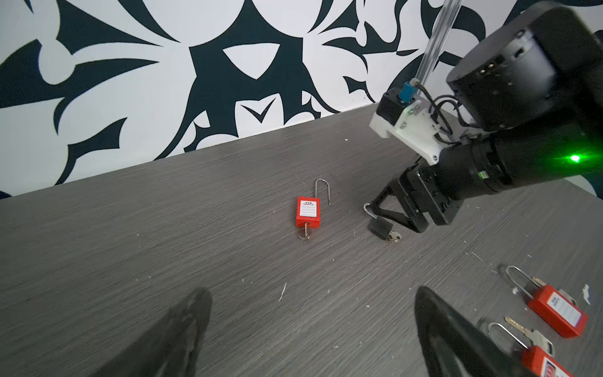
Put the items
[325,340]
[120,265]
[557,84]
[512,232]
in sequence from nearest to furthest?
1. [557,84]
2. [325,340]
3. [120,265]
4. [512,232]

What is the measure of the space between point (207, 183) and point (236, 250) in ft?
0.49

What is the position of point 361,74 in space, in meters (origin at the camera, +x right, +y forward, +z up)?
(0.154, 0.619, 0.287)

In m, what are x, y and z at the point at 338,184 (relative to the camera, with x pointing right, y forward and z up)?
(0.058, 0.424, -0.008)

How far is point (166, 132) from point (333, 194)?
357mm

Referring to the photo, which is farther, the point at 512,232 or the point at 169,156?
the point at 169,156

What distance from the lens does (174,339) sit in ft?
0.24

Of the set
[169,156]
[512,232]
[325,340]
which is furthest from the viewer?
[169,156]

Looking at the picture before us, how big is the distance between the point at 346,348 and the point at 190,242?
0.833 ft

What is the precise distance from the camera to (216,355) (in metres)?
0.23

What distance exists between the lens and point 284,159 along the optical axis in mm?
461

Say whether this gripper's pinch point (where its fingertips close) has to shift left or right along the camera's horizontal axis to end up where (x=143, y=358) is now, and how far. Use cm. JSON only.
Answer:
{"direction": "left", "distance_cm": 4.7}

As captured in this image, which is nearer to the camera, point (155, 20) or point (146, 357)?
point (146, 357)

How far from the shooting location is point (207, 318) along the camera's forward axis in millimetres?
96

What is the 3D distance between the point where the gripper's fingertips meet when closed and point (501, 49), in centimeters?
19.3

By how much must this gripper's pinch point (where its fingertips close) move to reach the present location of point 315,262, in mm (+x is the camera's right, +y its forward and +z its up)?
(10, 218, -64)

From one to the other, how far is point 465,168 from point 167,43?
46.5 cm

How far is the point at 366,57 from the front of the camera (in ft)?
1.95

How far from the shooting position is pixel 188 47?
0.37 meters

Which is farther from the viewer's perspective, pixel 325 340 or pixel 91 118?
pixel 91 118

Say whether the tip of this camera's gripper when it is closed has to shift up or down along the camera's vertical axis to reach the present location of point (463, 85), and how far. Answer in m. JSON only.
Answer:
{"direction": "up", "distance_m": 0.119}

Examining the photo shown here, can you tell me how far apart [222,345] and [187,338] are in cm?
20.5

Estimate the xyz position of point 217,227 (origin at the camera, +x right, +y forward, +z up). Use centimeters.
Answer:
(-14.8, 33.8, -7.2)

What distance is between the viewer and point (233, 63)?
0.42 metres

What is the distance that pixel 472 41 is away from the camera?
0.62 m

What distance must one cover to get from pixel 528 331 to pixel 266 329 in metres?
0.34

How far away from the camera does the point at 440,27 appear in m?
0.66
